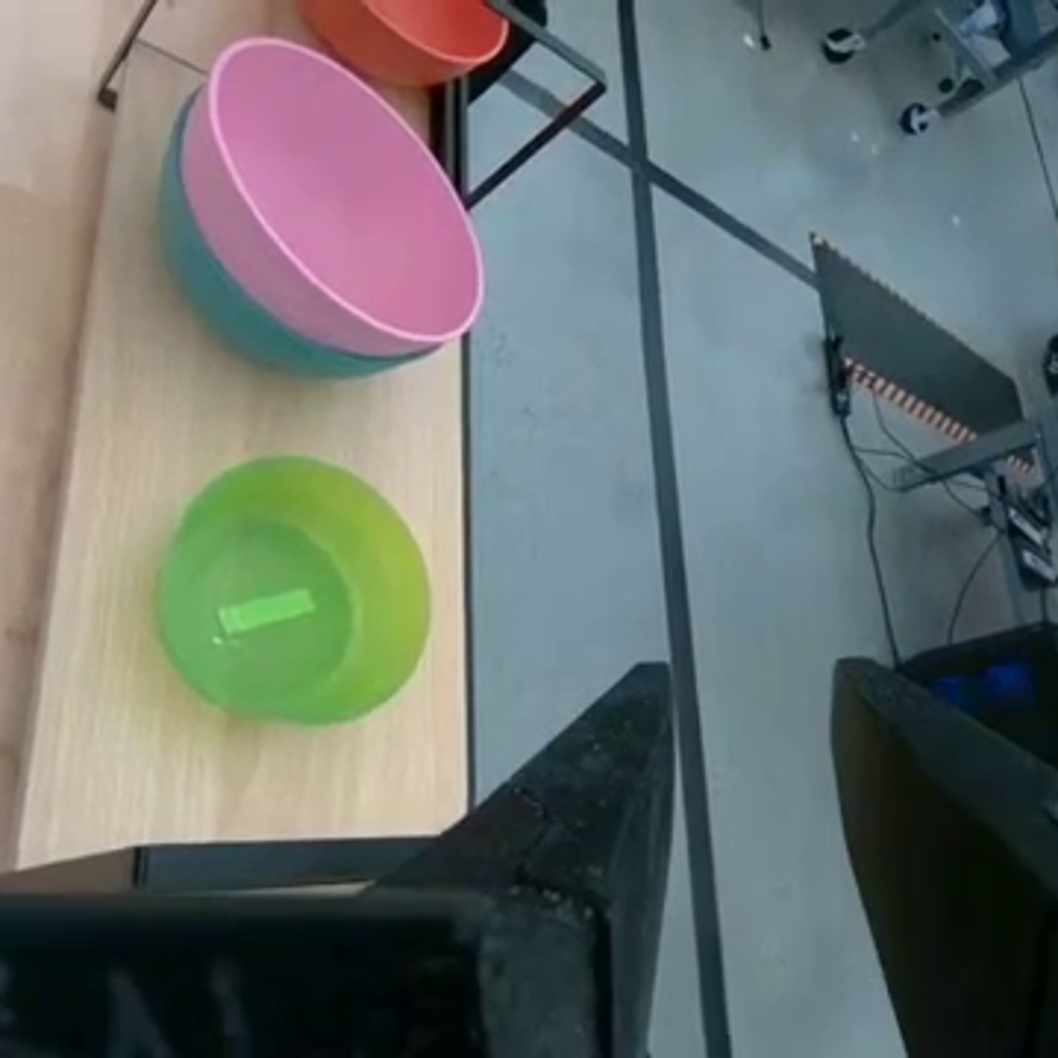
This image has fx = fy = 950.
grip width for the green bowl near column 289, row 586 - 11.3 centimetres.
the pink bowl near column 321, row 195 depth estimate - 47.6 centimetres.
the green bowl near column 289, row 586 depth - 44.6 centimetres.
